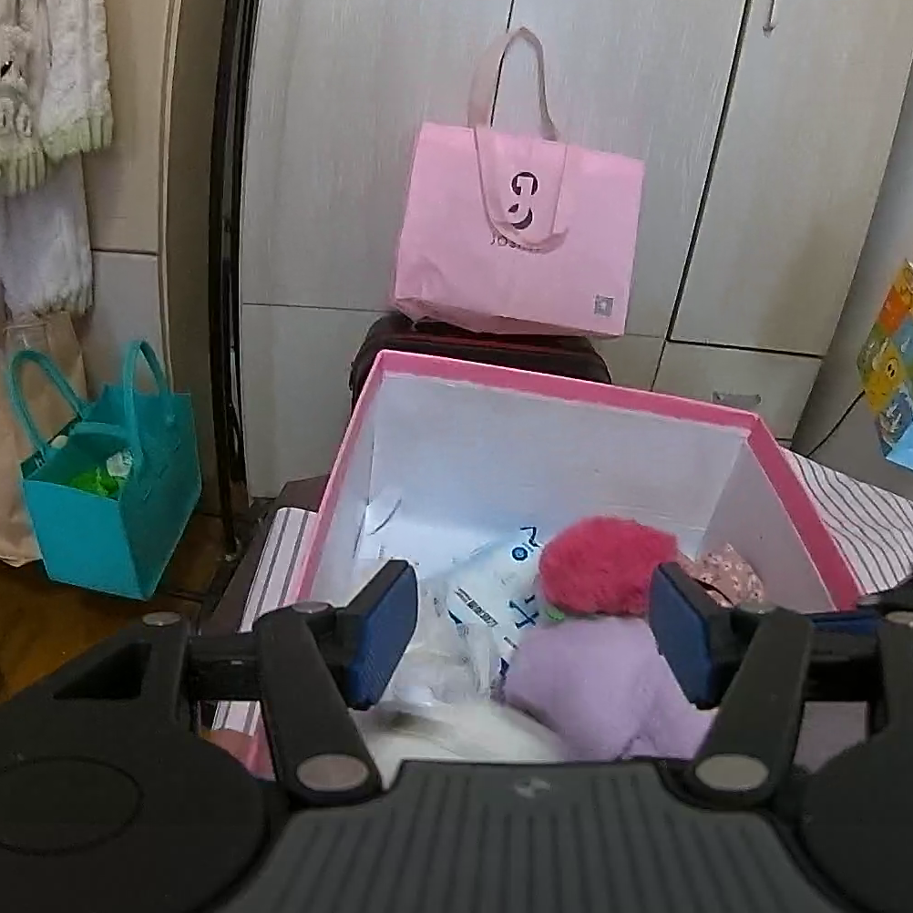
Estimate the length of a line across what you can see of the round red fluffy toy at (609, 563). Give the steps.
Real span ~ 4.1 cm
Opposite edges: (609, 616), (610, 517)
Span in pixels = sqrt((610 - 609)**2 + (616 - 517)**2) = 99 px
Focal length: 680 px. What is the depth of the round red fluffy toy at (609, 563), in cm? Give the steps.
Depth = focal length * real span / span in pixels = 680 * 4.1 / 99 = 28.2 cm
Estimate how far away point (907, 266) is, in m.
0.902
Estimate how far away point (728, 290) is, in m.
1.107
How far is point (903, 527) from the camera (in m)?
0.487
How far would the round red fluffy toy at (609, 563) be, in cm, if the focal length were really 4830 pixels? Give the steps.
Depth = focal length * real span / span in pixels = 4830 * 4.1 / 99 = 200.0 cm
